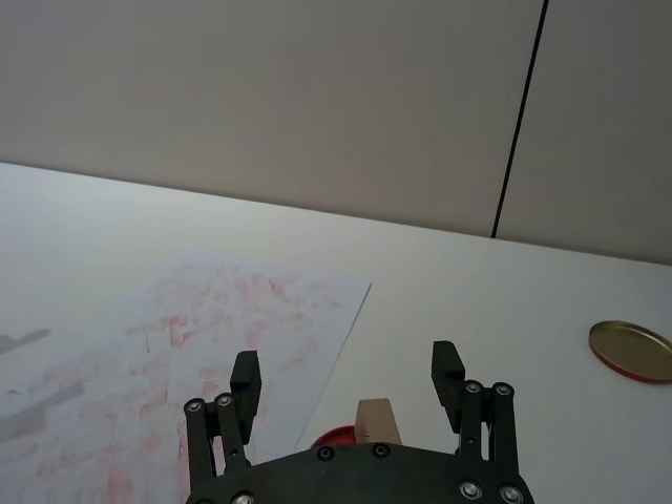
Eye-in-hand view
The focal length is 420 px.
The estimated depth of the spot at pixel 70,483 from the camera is 24cm.
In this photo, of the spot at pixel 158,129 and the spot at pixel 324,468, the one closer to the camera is the spot at pixel 324,468.
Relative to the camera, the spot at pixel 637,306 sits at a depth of 38cm.
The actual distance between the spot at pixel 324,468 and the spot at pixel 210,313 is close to 29cm.
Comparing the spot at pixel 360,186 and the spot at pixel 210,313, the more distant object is the spot at pixel 360,186.
